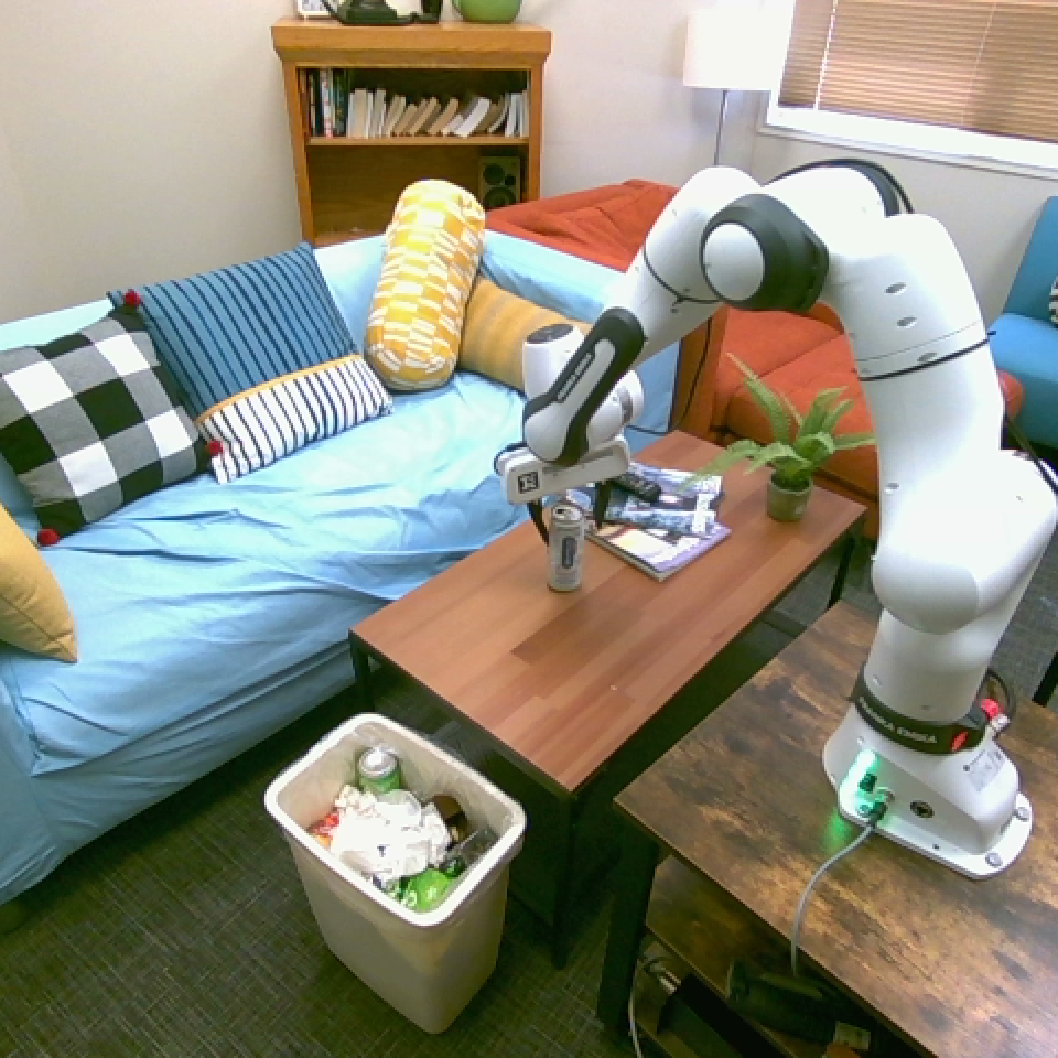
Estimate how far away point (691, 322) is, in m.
0.952
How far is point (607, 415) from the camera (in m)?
1.109
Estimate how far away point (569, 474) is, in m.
1.297
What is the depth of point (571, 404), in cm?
104.4
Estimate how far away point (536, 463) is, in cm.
126.8
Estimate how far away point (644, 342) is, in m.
0.959
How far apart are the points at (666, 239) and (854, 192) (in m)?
0.188
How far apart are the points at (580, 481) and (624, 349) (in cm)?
37.0
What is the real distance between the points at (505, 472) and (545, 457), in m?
0.167
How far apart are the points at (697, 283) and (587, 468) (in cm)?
43.8
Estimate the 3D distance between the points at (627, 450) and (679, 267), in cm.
42.7
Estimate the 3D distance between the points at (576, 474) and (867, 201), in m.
0.602
